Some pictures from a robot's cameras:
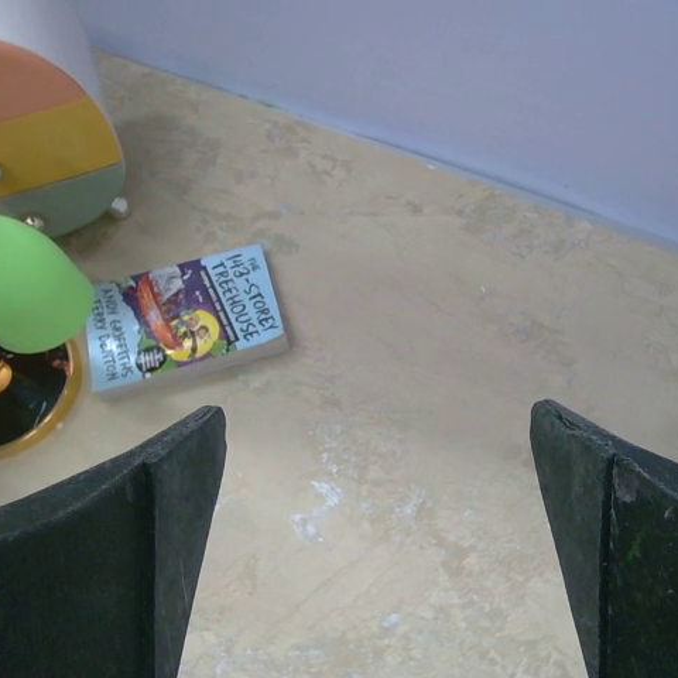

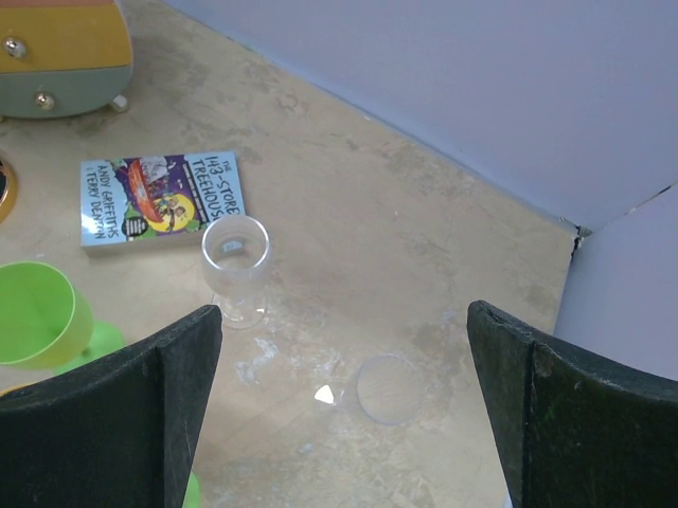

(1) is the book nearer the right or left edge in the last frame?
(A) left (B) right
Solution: (A)
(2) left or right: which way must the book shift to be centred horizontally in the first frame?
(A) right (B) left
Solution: (A)
